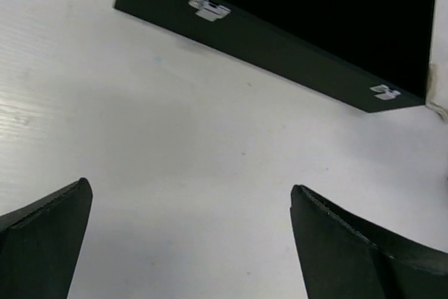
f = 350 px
Measured from the fingertips, the black display case at 327,11 is 12 inches away.
